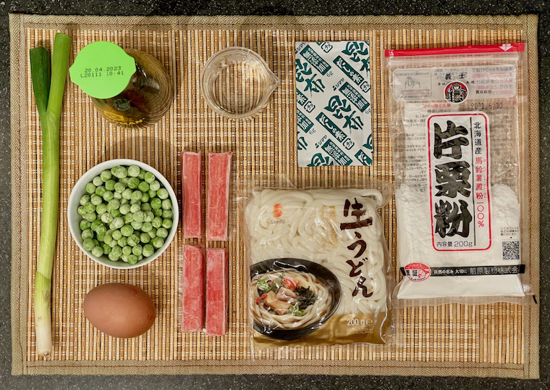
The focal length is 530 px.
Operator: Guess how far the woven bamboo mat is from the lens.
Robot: Maybe 456 mm.
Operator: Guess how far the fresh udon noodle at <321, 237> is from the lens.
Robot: Looks like 433 mm.
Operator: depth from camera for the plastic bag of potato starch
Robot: 445 mm, roughly.
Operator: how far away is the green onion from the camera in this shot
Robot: Depth: 444 mm.
